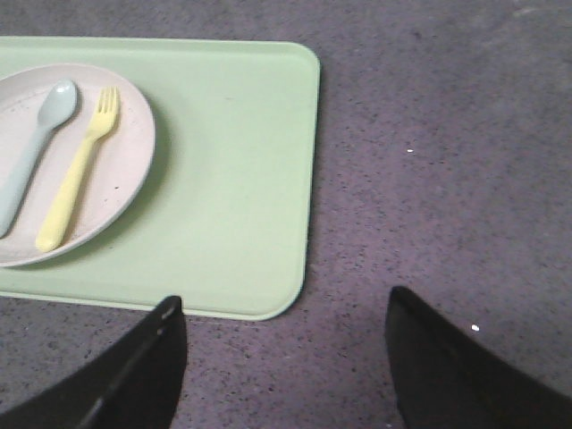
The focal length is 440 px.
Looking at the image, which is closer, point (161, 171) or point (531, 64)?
point (161, 171)

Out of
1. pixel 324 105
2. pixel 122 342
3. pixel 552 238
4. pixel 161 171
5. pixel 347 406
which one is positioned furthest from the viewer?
pixel 324 105

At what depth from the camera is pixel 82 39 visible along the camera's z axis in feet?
1.455

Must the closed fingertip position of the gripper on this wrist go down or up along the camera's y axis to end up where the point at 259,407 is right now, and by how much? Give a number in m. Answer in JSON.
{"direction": "down", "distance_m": 0.097}

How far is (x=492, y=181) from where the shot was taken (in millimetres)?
349

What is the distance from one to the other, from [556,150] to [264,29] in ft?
0.953

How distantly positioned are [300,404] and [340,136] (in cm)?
21.4

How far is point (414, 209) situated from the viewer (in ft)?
1.121

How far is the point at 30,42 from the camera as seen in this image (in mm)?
451

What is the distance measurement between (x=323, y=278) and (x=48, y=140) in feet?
0.878

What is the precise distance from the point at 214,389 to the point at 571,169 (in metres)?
0.315

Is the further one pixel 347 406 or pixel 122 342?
pixel 347 406

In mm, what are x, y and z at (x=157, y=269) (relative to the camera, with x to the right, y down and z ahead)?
(-94, 49, 329)

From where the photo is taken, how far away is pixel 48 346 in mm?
310

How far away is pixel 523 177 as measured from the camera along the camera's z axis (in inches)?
13.74

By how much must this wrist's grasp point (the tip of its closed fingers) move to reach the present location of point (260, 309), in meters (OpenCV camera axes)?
(-0.019, 0.041, 0.187)

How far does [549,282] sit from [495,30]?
25.4 centimetres

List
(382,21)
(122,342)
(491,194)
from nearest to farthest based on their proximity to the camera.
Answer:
(122,342) → (491,194) → (382,21)

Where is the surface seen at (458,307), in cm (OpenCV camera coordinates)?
(12.0, 7.1, 30.4)

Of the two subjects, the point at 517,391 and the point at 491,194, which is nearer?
the point at 517,391

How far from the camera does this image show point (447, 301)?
0.306m

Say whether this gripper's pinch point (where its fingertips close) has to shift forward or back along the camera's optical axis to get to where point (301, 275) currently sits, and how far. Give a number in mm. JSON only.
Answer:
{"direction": "forward", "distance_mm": 191}

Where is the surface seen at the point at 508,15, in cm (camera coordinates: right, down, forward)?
(22.2, -18.6, 43.9)

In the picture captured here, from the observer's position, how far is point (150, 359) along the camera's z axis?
0.086m

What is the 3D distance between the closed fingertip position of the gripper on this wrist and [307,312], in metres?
0.198

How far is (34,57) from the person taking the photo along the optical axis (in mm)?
448
